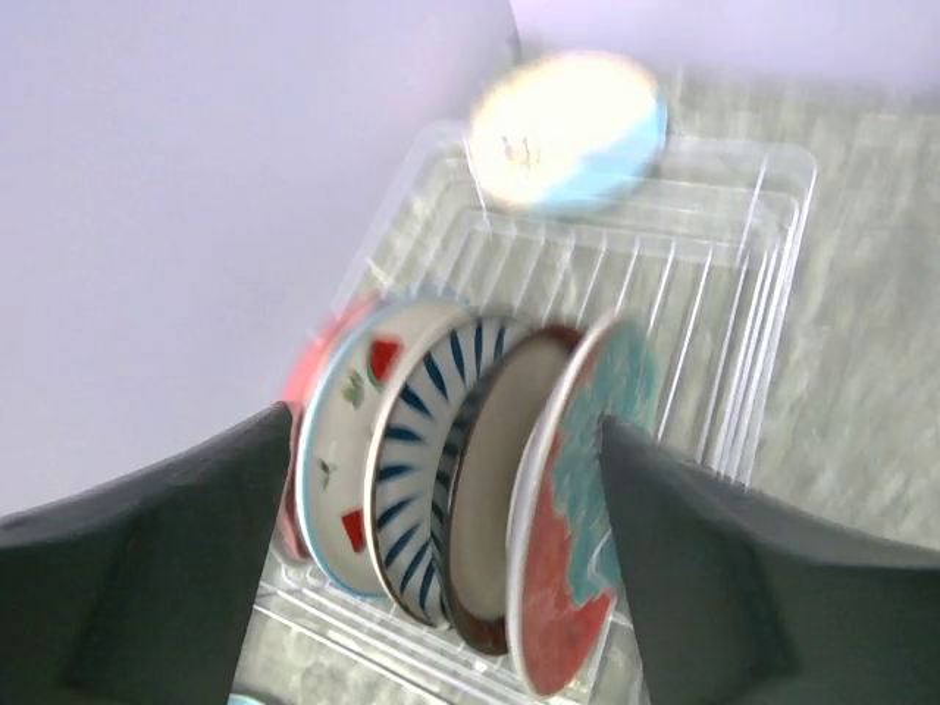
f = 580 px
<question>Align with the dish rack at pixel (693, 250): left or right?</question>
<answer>right</answer>
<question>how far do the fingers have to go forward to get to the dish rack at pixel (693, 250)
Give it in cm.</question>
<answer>32.2 cm</answer>
